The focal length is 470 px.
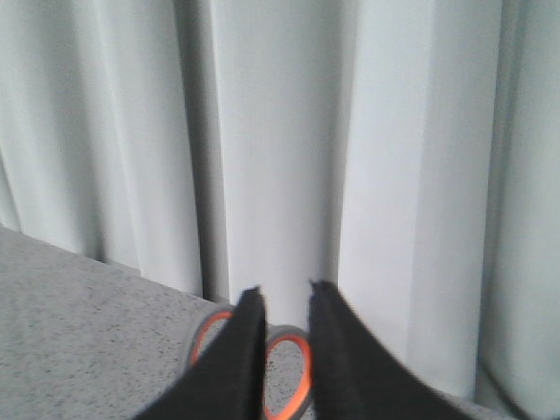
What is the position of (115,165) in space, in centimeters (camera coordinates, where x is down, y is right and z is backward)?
(-5.1, -18.5, -53.1)

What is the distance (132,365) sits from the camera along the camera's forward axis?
1.389ft

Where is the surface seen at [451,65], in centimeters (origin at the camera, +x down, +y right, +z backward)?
(-9.4, 11.2, -30.2)

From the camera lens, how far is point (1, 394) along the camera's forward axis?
39.1 centimetres

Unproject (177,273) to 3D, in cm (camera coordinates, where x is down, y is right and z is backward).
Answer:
(6.8, -11.0, -51.1)

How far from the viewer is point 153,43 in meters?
0.403

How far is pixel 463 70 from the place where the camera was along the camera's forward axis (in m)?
0.305

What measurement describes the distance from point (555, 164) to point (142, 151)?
0.349m

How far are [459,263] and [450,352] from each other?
8.7 centimetres

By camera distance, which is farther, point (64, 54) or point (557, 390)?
point (64, 54)

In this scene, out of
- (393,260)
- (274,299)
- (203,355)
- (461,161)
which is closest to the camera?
(203,355)

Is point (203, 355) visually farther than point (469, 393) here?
No

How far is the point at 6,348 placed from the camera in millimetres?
436

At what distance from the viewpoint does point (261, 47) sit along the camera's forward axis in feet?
1.193

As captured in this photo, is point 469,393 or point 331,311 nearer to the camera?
point 331,311

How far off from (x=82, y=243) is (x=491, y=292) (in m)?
0.456

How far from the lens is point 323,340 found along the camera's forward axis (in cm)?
8.8

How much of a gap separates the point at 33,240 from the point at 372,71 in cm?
48.3

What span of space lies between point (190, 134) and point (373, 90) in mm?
194

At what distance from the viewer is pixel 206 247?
0.513 m

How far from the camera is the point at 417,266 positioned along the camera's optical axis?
1.234 feet

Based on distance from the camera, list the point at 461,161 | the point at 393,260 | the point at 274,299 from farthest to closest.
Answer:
1. the point at 274,299
2. the point at 393,260
3. the point at 461,161

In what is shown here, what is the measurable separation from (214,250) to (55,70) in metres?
0.251
